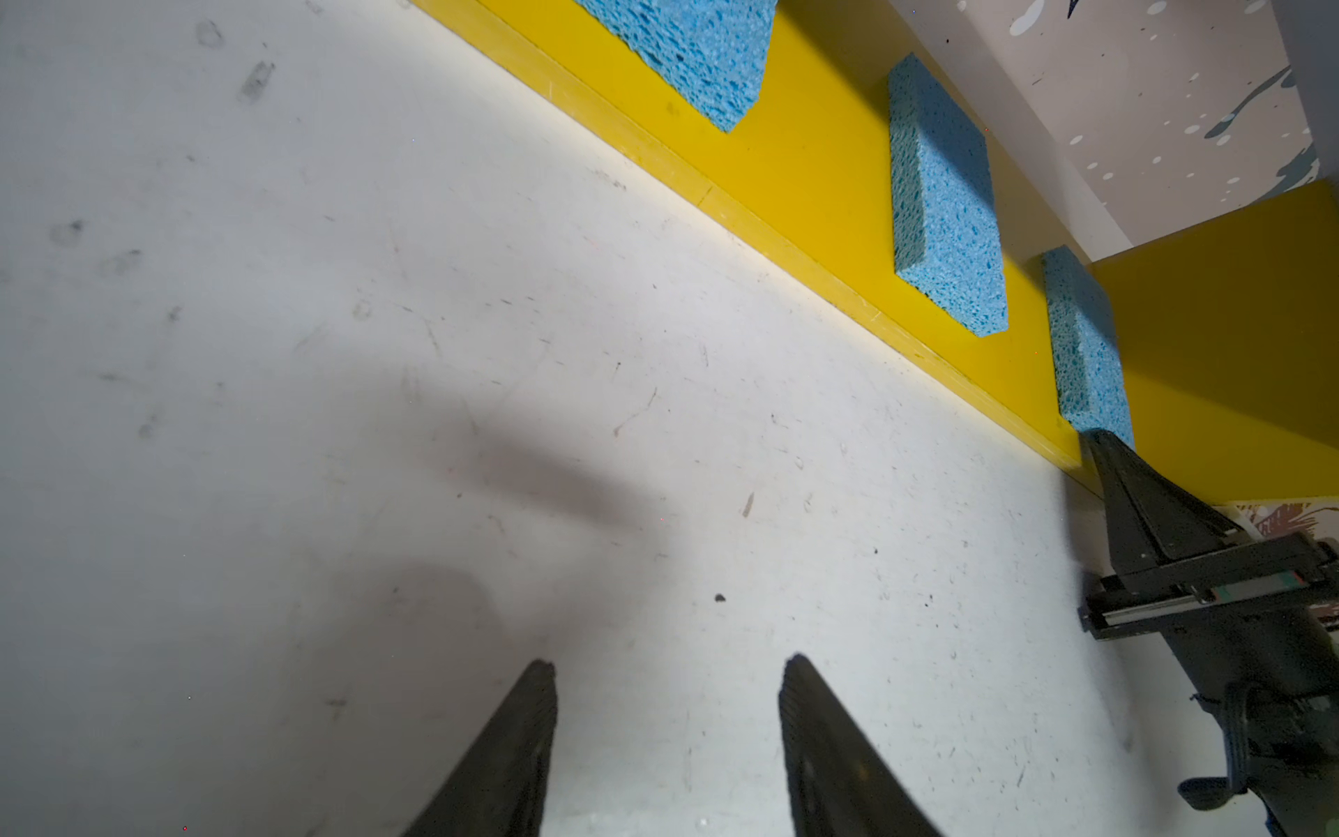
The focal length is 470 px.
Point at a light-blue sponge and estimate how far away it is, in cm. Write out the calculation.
Pixel: (1090, 379)
Edges: (1067, 247), (1097, 428)
Span in the image = √((1097 - 1067)² + (428 - 247)²) = 183 px
True span ≈ 12.4 cm
Distance from the camera = focal length × true span / span in the image = 470 × 12.4 / 183 = 31.8 cm
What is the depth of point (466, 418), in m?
0.11
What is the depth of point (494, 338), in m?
0.12
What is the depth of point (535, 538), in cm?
11.4
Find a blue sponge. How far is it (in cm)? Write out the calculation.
Pixel: (946, 231)
Edges: (928, 71), (954, 319)
Span in the image = √((954 - 928)² + (319 - 71)²) = 249 px
True span ≈ 12.5 cm
Distance from the camera = focal length × true span / span in the image = 470 × 12.5 / 249 = 23.6 cm
